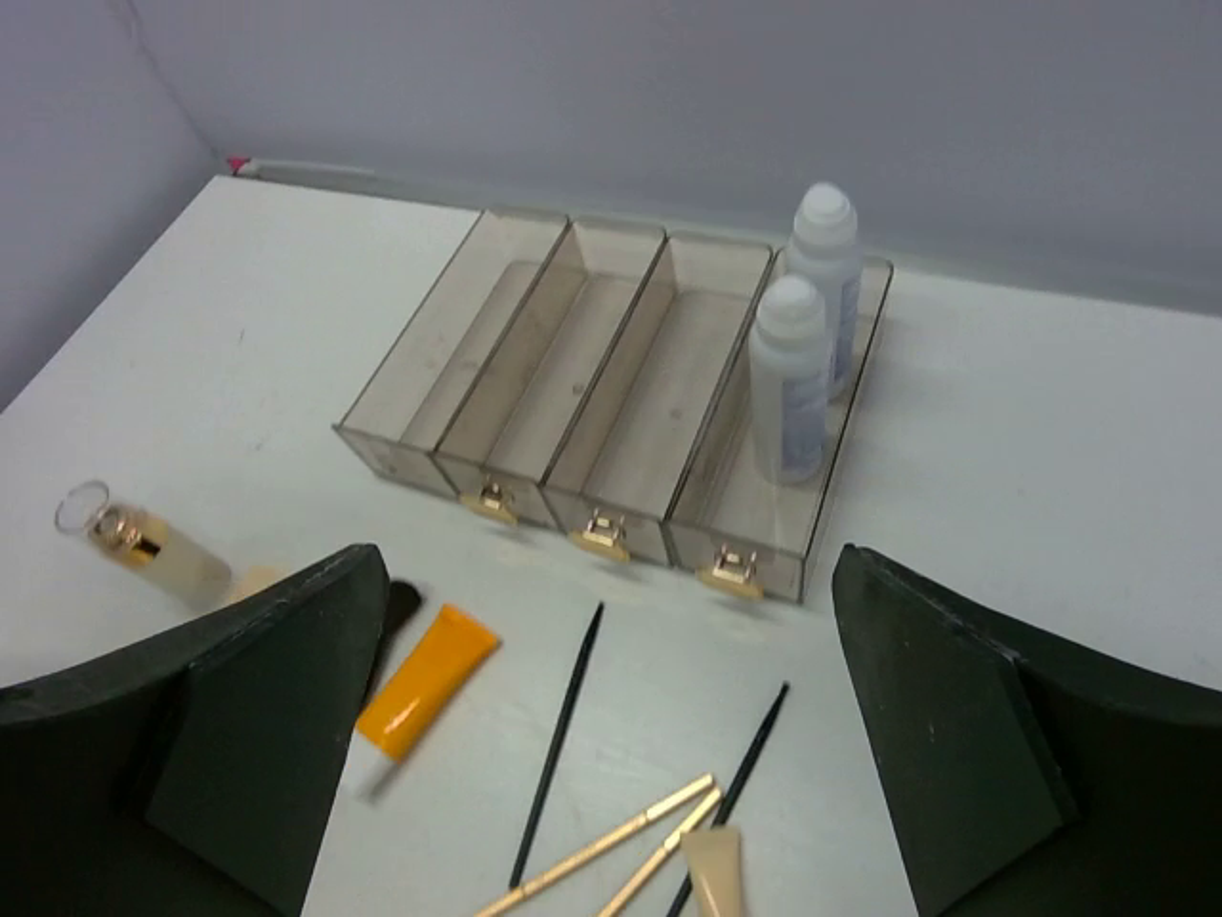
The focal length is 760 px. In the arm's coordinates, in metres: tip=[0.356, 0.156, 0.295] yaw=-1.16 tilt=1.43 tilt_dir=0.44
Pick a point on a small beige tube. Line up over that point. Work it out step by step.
Small beige tube: pixel (711, 849)
Where the gripper would land: (716, 797)
Offset right in the image ≈ -0.004 m
Offset up in the image ≈ -0.024 m
Image right, in the arm's axes = (cos(yaw), sin(yaw)) = (cos(-1.16), sin(-1.16)) = (0.399, -0.917)
Image up, in the arm's axes = (-sin(yaw), cos(yaw)) = (0.917, 0.399)
Move = offset right * image right + offset up * image up = -0.004 * (0.399, -0.917) + (-0.024) * (0.917, 0.399) = (-0.024, -0.006) m
Target = tip + move = (0.356, 0.156) + (-0.024, -0.006) = (0.332, 0.150) m
Length of the move = sqrt((-0.024)^2 + (-0.006)^2) = 0.025 m
Lined up already (within 0.02 m)? 0.025 >= 0.02, so no
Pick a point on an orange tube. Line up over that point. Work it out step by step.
Orange tube: pixel (455, 640)
Where the gripper would land: (716, 797)
Offset right in the image ≈ -0.152 m
Offset up in the image ≈ 0.091 m
Image right, in the arm's axes = (cos(yaw), sin(yaw)) = (cos(-1.16), sin(-1.16)) = (0.399, -0.917)
Image up, in the arm's axes = (-sin(yaw), cos(yaw)) = (0.917, 0.399)
Move = offset right * image right + offset up * image up = -0.152 * (0.399, -0.917) + 0.091 * (0.917, 0.399) = (0.023, 0.176) m
Target = tip + move = (0.356, 0.156) + (0.023, 0.176) = (0.379, 0.332) m
Length of the move = sqrt(0.023^2 + 0.176^2) = 0.177 m
Lined up already (within 0.02 m)? 0.177 >= 0.02, so no
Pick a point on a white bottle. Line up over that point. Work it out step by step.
White bottle: pixel (787, 344)
Where the gripper would land: (716, 797)
Offset right in the image ≈ 0.059 m
Offset up in the image ≈ 0.187 m
Image right, in the arm's axes = (cos(yaw), sin(yaw)) = (cos(-1.16), sin(-1.16)) = (0.399, -0.917)
Image up, in the arm's axes = (-sin(yaw), cos(yaw)) = (0.917, 0.399)
Move = offset right * image right + offset up * image up = 0.059 * (0.399, -0.917) + 0.187 * (0.917, 0.399) = (0.195, 0.021) m
Target = tip + move = (0.356, 0.156) + (0.195, 0.021) = (0.551, 0.177) m
Length of the move = sqrt(0.195^2 + 0.021^2) = 0.196 m
Lined up already (within 0.02 m)? 0.196 >= 0.02, so no
